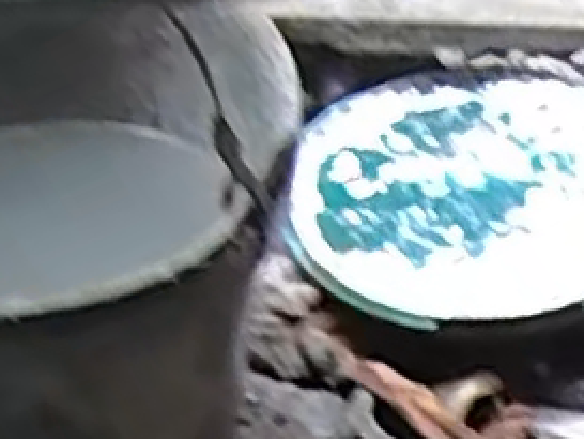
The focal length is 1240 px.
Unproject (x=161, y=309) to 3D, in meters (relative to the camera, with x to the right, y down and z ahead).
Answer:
(-0.066, 0.046, 0.627)

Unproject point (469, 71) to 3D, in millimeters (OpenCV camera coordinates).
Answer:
(154, -128, 1103)

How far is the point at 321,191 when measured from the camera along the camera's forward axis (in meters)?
1.007

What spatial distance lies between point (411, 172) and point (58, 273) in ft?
1.001

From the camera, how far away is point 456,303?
0.903 m

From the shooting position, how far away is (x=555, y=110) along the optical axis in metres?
1.038

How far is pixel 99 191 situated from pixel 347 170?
232 mm

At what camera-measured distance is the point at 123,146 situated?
2.938ft

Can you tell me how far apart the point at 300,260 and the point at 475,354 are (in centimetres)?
14.8

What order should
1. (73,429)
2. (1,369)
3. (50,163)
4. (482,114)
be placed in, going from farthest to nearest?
(482,114), (50,163), (73,429), (1,369)

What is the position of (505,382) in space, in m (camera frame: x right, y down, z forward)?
(0.159, 0.121, 0.927)

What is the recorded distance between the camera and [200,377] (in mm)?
715

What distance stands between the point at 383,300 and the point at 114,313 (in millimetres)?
342

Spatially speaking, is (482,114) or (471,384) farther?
(482,114)

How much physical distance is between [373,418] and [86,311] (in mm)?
338

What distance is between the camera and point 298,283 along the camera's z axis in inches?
37.33

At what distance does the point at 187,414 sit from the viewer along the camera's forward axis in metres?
0.739

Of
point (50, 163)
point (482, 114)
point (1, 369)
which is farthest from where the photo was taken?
point (482, 114)

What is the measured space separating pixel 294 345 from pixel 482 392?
0.478 ft

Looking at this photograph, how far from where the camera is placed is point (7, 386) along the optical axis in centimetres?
64.0

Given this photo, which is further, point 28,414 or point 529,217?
point 529,217

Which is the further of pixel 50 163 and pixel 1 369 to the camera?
pixel 50 163

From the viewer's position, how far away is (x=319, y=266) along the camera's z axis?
0.935 meters
